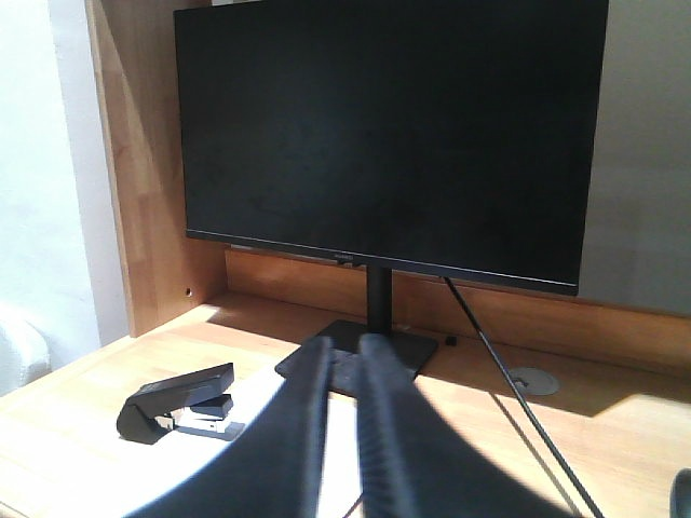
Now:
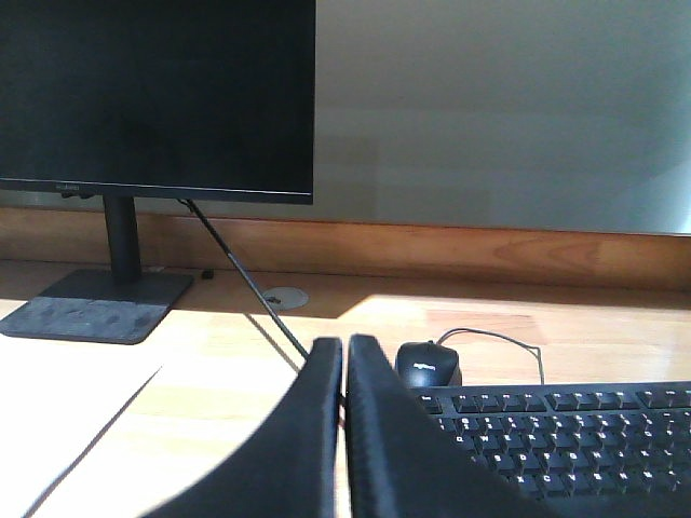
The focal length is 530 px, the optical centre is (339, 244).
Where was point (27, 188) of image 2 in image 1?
[311, 254]
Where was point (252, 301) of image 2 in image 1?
[497, 379]
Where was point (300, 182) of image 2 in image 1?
[565, 272]
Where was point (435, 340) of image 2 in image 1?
out of view
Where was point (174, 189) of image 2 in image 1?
[433, 266]
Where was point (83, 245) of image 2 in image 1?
[344, 297]
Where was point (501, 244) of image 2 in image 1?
out of view
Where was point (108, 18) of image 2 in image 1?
[391, 113]
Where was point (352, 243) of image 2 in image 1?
[613, 329]
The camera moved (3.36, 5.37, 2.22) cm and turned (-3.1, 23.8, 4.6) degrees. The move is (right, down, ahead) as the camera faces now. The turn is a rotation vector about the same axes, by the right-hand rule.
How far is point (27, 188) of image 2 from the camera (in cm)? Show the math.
Same point in image 1: (311, 254)
Lens distortion: small
With the camera's turn undone = (311, 254) rotated by (3.1, -23.8, -4.6) degrees = (71, 237)
Parallax in y = 237 − 188 = 49 px
Pixels from centre = 237 − 244 = -7 px
Depth = (focal length × move down − pixels from centre × move ahead) / parallax = (530 × 5.37 − (-7) × 2.22) / 49 = (2846.1 − (-15.54)) / 49 = 2861.64 / 49 = 58.4 cm
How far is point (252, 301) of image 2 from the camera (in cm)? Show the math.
Same point in image 1: (497, 379)
Lens distortion: small
With the camera's turn undone = (497, 379) rotated by (3.1, -23.8, -4.6) degrees = (280, 340)
Parallax in y = 340 − 301 = 39 px
Pixels from centre = 340 − 244 = 96 px
Depth = (focal length × move down − pixels from centre × move ahead) / parallax = (530 × 5.37 − 96 × 2.22) / 39 = (2846.1 − 213.12) / 39 = 2632.98 / 39 = 67.5 cm
